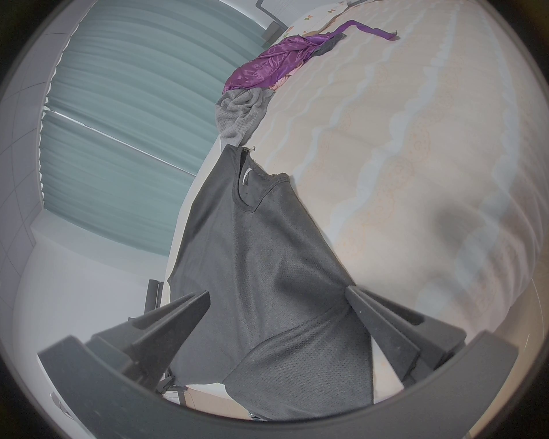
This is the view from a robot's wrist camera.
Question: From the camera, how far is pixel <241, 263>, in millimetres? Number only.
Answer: 173

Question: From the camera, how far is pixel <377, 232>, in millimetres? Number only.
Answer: 80

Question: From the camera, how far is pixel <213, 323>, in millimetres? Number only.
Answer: 183

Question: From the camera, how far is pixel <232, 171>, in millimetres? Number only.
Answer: 297

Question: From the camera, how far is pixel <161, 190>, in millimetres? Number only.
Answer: 1542

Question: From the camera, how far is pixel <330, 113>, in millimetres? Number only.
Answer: 145

